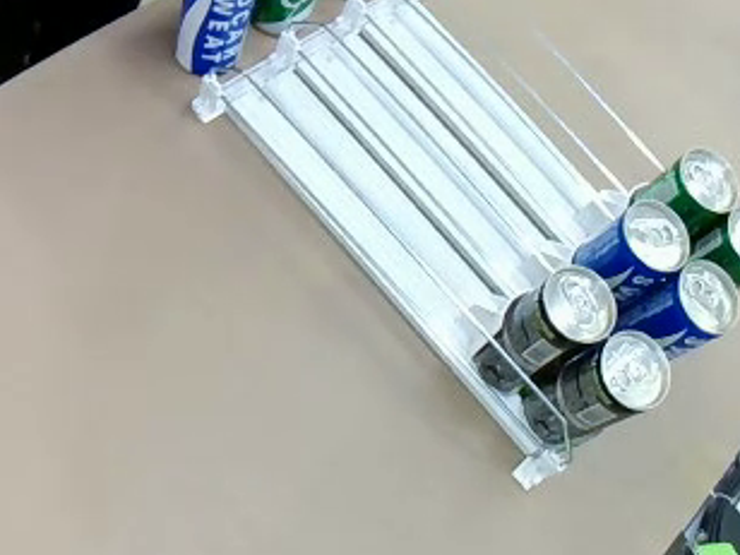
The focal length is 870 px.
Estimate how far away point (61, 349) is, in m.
0.55
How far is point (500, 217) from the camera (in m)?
0.68
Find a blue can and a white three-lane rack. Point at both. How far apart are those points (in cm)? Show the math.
Blue can: at (642, 251), depth: about 54.0 cm
White three-lane rack: at (390, 130), depth: about 67.5 cm
Gap across the image: about 19.2 cm
Depth gap = 67.5 - 54.0 = 13.5 cm
Total distance = sqrt(gap across the image^2 + depth gap^2) = sqrt(19.2^2 + 13.5^2) = 23.5 cm
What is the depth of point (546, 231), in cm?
68.7
